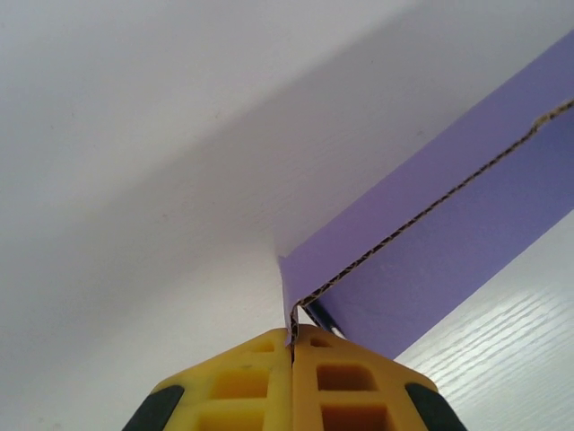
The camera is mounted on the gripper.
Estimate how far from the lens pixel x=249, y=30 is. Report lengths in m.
0.23m
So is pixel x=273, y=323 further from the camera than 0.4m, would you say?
no
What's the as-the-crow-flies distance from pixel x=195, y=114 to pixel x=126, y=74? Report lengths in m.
0.06m
